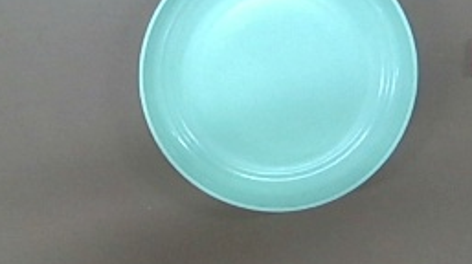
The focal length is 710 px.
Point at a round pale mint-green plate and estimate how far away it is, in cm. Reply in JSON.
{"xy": [280, 55], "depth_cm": 52.2}
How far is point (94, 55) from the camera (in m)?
0.53
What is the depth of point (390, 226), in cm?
55.2
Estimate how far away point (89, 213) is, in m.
0.55
